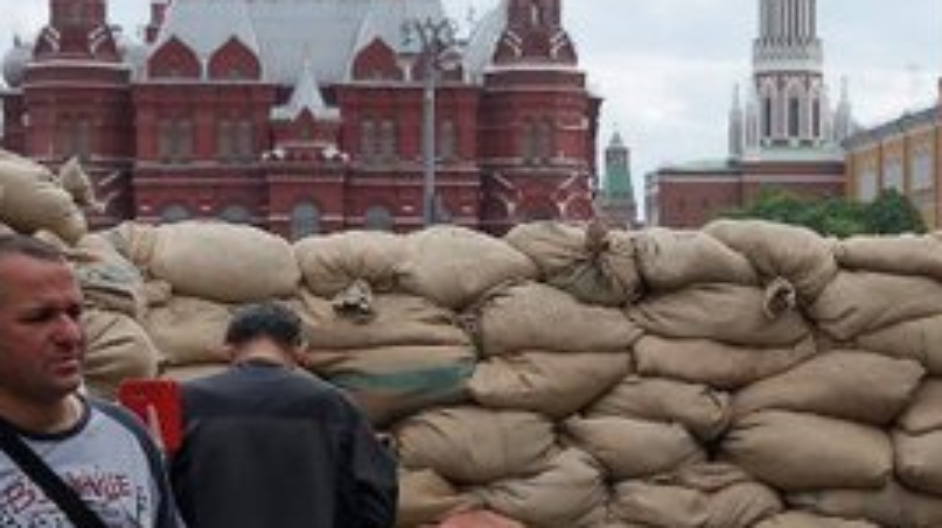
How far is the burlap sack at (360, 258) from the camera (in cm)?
940.6
